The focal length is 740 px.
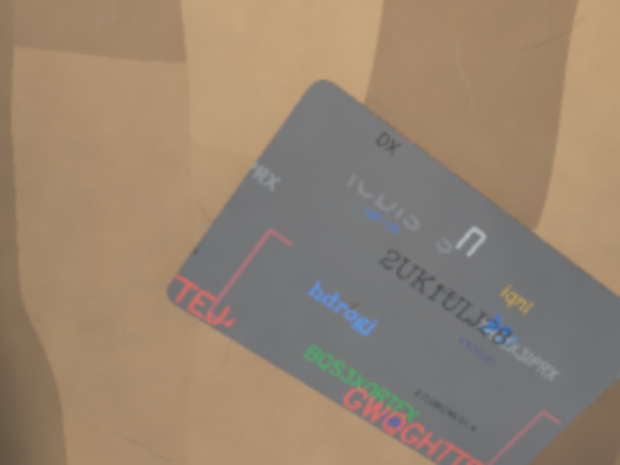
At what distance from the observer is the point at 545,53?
0.125 m

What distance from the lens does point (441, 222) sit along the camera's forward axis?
0.138 meters

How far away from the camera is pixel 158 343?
15.3 centimetres

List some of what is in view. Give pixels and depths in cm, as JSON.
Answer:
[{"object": "card", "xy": [406, 295], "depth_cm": 14.4}]

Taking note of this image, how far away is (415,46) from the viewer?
0.127 m

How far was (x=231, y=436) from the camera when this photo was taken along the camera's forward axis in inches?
6.34

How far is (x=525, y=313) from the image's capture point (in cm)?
14.3
